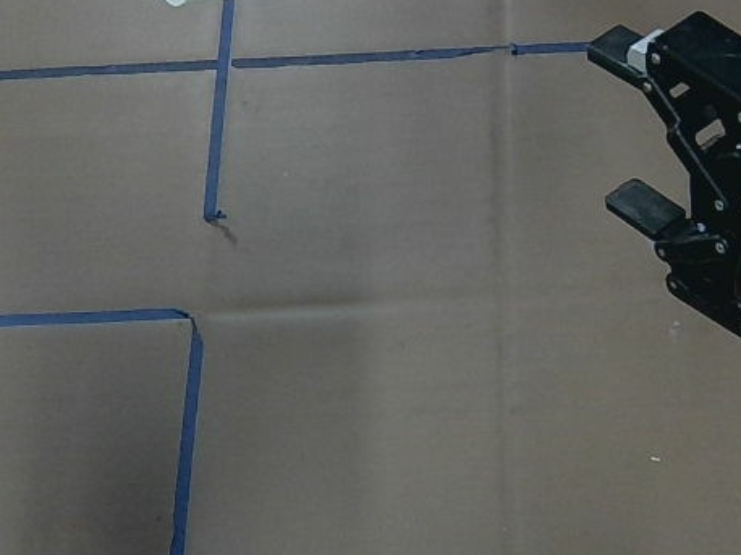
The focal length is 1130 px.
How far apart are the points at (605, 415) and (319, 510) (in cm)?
22.2
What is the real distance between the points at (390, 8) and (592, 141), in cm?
22.6
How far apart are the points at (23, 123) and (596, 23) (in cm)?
50.7
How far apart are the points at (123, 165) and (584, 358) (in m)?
0.424
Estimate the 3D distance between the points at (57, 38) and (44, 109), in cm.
7.4
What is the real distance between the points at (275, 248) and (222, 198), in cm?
6.9
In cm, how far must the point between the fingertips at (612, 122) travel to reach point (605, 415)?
34.4
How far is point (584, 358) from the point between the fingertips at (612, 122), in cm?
34.5
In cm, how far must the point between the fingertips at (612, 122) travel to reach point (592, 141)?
40.5
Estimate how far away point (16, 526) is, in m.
0.829
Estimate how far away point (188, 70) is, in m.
0.994
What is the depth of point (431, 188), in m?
0.930
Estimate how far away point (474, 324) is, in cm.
87.7
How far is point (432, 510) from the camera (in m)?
0.817
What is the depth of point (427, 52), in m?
0.985
